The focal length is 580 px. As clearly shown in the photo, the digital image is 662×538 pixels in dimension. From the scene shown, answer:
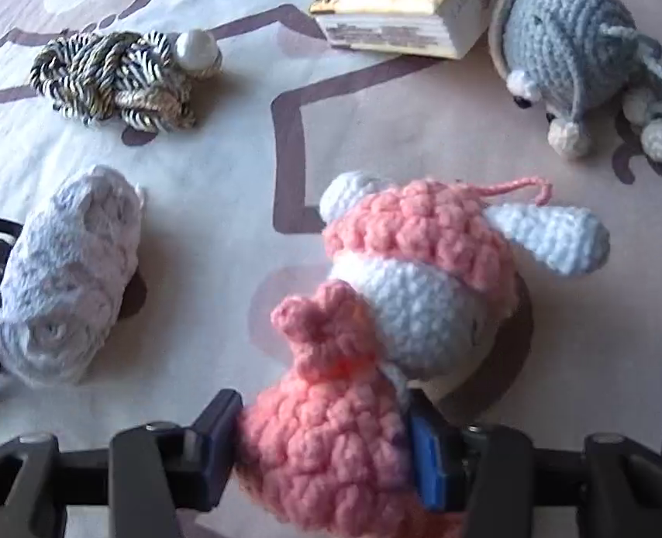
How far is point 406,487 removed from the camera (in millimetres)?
112

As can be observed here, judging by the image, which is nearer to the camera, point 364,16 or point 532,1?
point 532,1

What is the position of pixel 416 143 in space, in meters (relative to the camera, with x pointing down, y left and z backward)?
(-0.047, -0.032, -0.211)

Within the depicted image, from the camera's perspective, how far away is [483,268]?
4.92 inches

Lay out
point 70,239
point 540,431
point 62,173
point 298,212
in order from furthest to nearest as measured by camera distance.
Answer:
1. point 62,173
2. point 298,212
3. point 70,239
4. point 540,431

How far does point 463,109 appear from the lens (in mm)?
212

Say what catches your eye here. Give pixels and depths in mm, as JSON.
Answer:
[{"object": "pink crochet doll", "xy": [391, 312], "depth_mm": 123}]

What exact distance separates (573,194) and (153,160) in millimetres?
171

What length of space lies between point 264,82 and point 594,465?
0.208 m

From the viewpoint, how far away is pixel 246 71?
0.246m

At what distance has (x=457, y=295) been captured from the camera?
0.125m

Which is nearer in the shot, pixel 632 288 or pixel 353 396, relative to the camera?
pixel 353 396

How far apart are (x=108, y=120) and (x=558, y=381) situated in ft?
0.743

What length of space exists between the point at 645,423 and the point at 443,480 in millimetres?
99

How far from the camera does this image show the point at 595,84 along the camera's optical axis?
0.172m

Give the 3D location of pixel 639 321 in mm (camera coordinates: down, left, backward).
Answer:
(17, -100, -167)

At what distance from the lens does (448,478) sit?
3.67 inches

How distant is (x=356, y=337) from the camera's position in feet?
0.394
